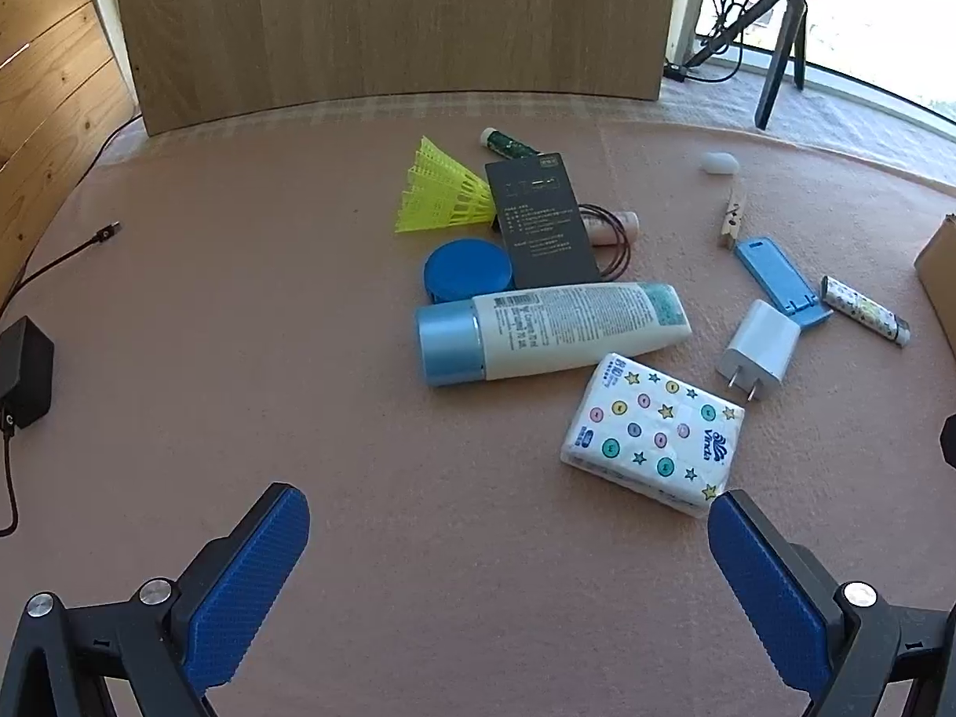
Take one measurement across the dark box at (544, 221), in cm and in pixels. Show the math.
Actual span ≈ 5.0 cm
Opposite edges: (501, 233), (580, 213)
Apparent span = √((580 − 501)² + (233 − 213)²) = 81 px
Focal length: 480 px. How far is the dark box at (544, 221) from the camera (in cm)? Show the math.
Distance from the camera = focal length × actual span ÷ apparent span = 480 × 5.0 ÷ 81 = 29.6 cm
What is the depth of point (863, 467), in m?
0.219
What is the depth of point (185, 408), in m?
0.226
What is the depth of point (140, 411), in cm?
22.2
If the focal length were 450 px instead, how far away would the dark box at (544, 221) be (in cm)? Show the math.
Distance from the camera = focal length × actual span ÷ apparent span = 450 × 5.0 ÷ 81 = 27.8 cm
